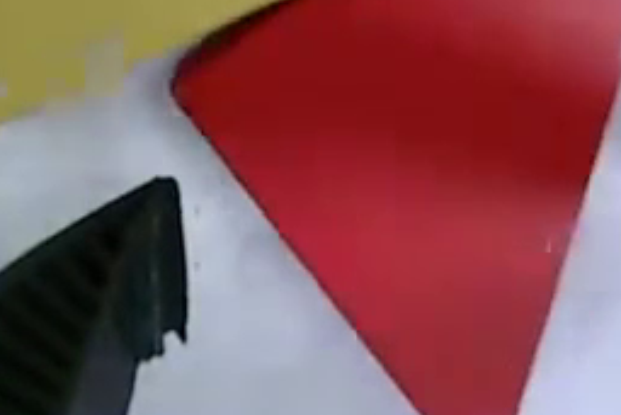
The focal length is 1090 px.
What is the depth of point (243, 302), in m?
0.14
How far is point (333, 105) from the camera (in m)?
0.12
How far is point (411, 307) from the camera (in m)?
0.13
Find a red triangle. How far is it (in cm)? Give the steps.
Position in the image: (459, 86)
Edge pixels: (279, 3), (612, 108)
Size in the image = √((612 - 279)² + (108 - 3)²) = 349 px
Actual size ≈ 3.8 cm
Depth = focal length × actual size / size in the image = 1090 × 3.8 / 349 = 11.9 cm
